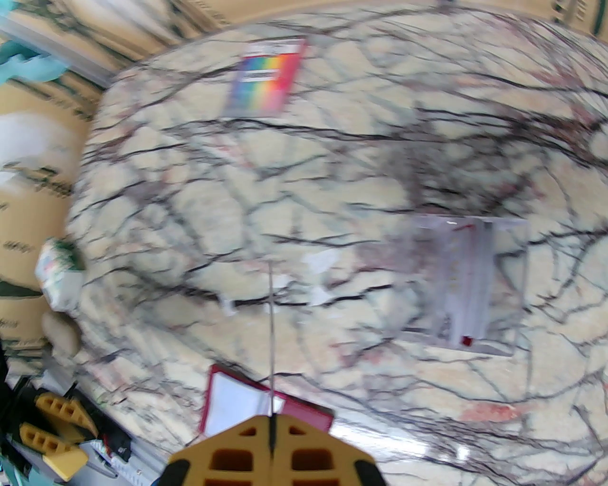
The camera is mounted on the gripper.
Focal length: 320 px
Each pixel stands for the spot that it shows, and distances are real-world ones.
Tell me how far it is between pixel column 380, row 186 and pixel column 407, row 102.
roughly 4.1 inches
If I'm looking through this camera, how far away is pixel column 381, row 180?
roughly 11.9 inches
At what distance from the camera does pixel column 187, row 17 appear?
roughly 18.0 inches
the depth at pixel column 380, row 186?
roughly 11.9 inches
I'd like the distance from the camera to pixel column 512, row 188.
roughly 9.3 inches
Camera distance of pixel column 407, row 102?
roughly 11.8 inches
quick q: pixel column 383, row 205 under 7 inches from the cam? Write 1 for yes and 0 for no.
0
